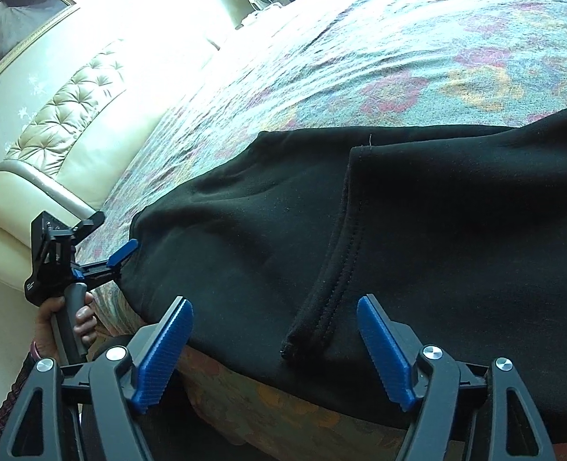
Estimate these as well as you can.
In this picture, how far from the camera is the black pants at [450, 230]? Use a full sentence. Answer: Along the camera's viewing axis, the black pants at [450, 230] is 12.5 centimeters out.
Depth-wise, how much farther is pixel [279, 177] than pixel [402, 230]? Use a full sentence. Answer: Pixel [279, 177] is farther from the camera than pixel [402, 230] by 11.9 centimeters.
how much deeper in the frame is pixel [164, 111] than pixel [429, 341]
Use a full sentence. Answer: The front-to-back separation from pixel [429, 341] back to pixel [164, 111] is 102.5 centimeters.
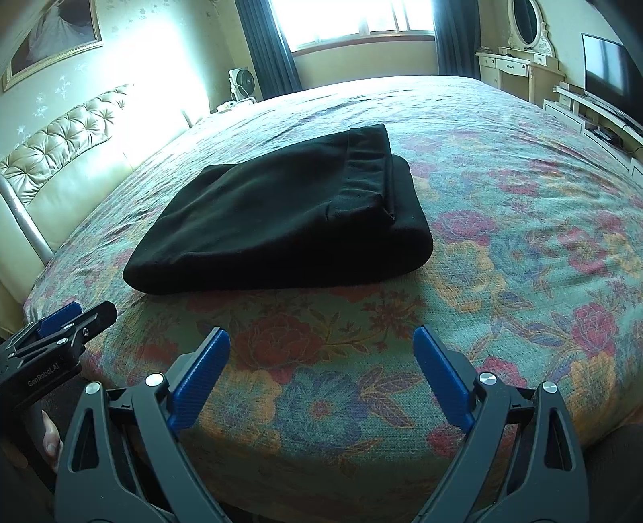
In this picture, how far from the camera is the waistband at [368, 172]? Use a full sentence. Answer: Along the camera's viewing axis, the waistband at [368, 172] is 21.7 centimeters out.
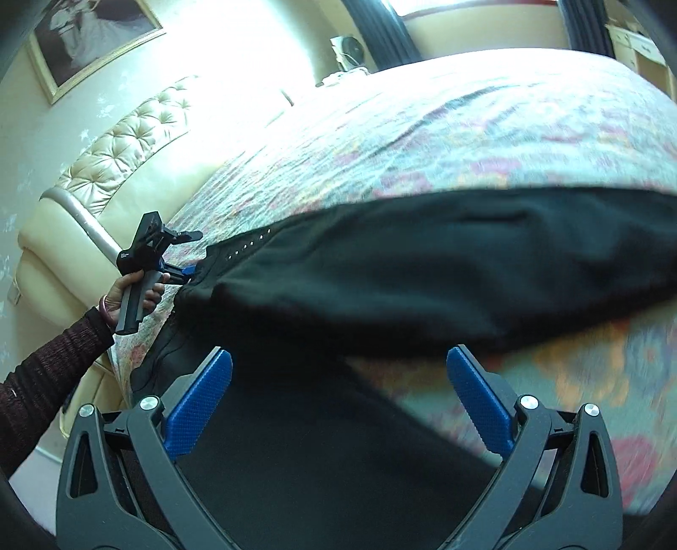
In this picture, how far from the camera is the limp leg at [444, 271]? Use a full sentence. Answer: Along the camera's viewing axis, the limp leg at [444, 271] is 20.6 centimeters out.
